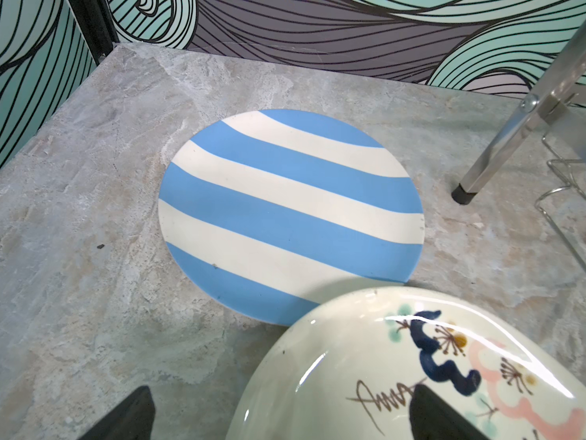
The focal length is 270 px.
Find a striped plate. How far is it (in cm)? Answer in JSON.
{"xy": [291, 216], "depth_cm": 20.4}
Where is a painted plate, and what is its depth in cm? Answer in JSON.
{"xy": [322, 408], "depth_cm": 13.4}
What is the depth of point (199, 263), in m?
0.174
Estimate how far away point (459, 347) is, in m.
0.154
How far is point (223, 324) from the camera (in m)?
0.162
